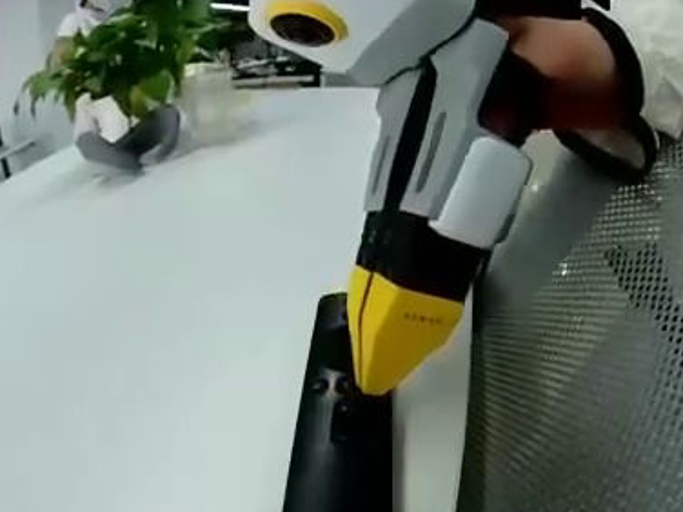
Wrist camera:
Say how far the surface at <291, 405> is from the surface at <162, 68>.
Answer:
57.6 centimetres
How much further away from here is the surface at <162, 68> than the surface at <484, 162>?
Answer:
42.0 centimetres
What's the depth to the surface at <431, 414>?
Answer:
15.2 centimetres
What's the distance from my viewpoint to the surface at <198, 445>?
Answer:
14.0 centimetres
